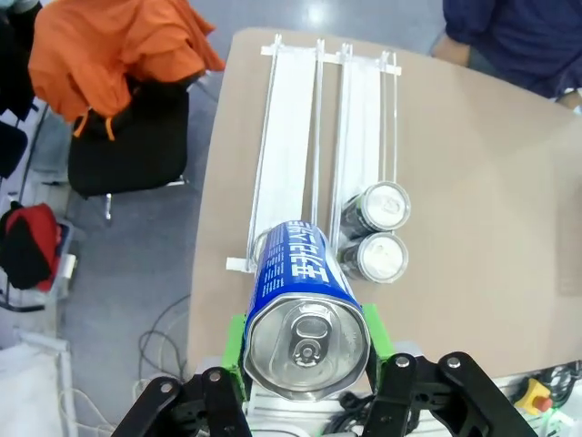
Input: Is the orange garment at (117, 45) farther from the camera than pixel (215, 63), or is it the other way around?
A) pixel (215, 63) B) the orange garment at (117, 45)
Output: A)
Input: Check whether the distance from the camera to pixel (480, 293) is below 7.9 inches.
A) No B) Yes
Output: A)
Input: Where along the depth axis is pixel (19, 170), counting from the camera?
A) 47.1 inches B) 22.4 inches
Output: A)
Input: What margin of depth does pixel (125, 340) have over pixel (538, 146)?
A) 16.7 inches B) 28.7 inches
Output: B)
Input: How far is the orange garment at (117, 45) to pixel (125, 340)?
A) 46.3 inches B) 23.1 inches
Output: A)
